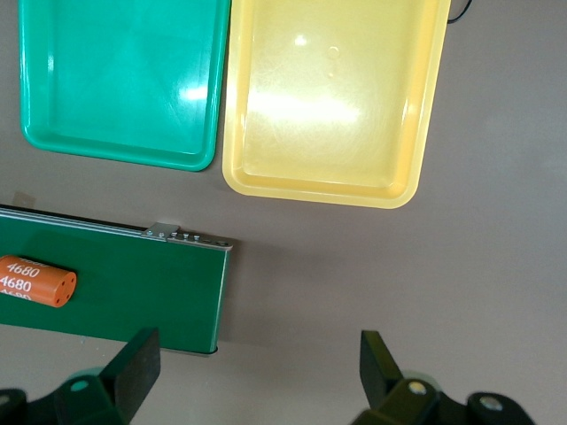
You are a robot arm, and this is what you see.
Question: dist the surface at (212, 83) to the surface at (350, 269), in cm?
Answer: 32.6 centimetres

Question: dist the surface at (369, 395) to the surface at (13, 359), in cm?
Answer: 63.7 centimetres

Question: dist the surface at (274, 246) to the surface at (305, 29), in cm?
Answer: 29.8 centimetres

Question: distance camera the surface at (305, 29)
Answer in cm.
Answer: 44.4 centimetres

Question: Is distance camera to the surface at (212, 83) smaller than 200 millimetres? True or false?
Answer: False

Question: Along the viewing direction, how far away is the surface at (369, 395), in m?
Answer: 0.130 metres

